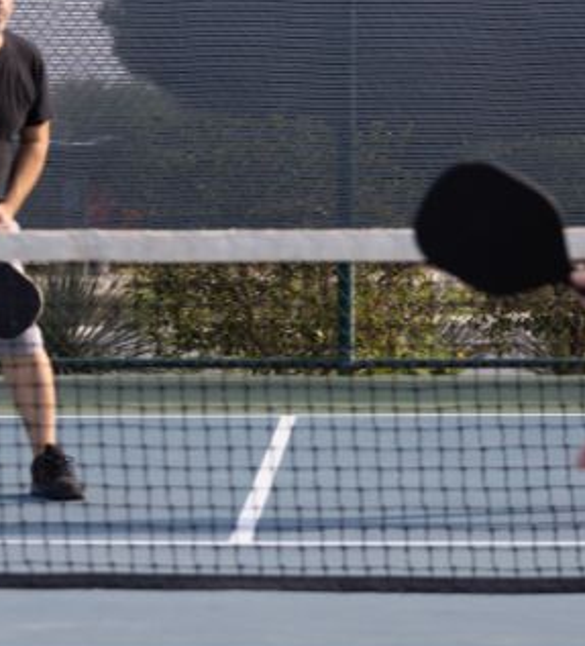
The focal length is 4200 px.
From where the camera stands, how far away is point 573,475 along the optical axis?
1107 cm

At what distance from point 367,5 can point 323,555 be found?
4944 millimetres

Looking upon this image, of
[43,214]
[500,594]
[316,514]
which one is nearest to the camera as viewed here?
[500,594]

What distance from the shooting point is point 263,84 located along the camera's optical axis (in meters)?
13.9

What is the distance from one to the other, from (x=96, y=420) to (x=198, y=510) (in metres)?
2.79

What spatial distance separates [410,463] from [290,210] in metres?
2.41

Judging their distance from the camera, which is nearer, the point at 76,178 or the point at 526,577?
the point at 526,577

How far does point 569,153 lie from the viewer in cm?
1381

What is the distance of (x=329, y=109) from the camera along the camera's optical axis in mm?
13870

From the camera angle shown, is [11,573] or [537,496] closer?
[11,573]

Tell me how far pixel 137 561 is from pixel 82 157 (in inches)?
195

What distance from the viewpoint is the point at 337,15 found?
545 inches

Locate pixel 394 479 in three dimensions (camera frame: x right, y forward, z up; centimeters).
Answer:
(27, 1114, -42)

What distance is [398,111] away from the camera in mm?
13840

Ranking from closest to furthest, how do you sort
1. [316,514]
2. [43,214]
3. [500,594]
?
1. [500,594]
2. [316,514]
3. [43,214]

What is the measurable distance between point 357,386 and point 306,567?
4.96 m

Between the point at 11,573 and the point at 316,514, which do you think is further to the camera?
the point at 316,514

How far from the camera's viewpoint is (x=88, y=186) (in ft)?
45.5

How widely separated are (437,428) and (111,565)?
12.3ft

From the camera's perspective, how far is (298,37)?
13.8 meters

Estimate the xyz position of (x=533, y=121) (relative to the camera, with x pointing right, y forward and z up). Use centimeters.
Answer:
(79, 1382, 67)

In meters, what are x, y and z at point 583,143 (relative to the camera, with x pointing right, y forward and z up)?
(0.96, 13.81, 0.59)

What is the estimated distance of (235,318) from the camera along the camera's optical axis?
13892 mm
